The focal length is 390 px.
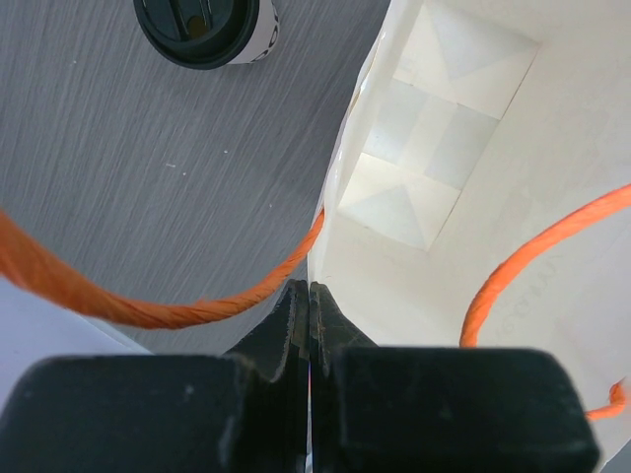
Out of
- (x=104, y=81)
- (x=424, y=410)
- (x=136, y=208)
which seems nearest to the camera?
(x=424, y=410)

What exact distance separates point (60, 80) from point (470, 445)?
0.52 metres

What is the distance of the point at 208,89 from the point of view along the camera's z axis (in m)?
0.39

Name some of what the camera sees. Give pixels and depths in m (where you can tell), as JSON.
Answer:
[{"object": "orange handle", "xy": [148, 307]}, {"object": "open white paper bag", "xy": [444, 148], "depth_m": 0.359}]

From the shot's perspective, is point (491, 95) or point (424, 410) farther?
point (491, 95)

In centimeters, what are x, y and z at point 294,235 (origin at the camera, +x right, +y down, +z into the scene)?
(-2.4, -0.4, 42.1)

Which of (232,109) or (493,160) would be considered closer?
(493,160)

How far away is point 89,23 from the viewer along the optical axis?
0.39 meters

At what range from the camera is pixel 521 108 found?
0.34 meters

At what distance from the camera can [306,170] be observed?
0.40 metres

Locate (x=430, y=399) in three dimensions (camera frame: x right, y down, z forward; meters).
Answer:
(0.009, 0.013, 0.032)

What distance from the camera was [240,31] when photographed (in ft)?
0.86

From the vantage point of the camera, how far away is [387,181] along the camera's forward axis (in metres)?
0.37

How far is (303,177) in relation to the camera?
39.8 centimetres

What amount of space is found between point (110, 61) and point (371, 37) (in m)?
0.27

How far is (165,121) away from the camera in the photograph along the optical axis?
0.41 m

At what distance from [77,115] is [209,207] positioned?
177 millimetres

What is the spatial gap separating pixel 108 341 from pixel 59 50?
0.38 m
